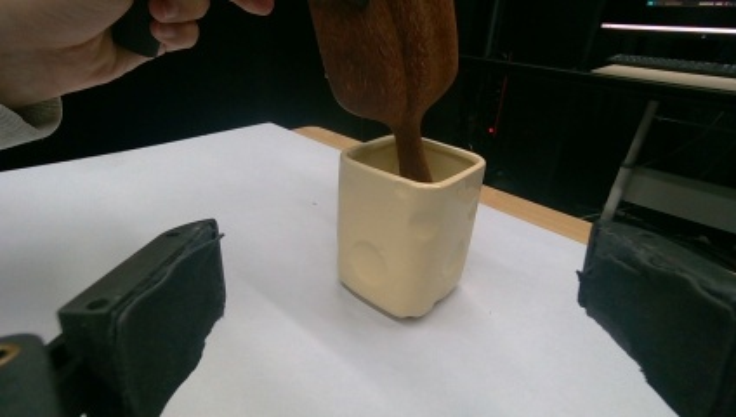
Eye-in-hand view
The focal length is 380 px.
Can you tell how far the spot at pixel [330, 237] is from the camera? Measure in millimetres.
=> Somewhere near 367 millimetres.
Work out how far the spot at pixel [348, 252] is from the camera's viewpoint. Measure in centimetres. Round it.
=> It's about 27 centimetres away.
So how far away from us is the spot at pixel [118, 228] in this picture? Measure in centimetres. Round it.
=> I'd estimate 36 centimetres.
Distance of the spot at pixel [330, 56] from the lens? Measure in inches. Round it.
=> It's 8 inches away.
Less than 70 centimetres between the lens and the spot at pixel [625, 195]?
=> No
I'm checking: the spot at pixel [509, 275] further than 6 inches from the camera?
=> Yes
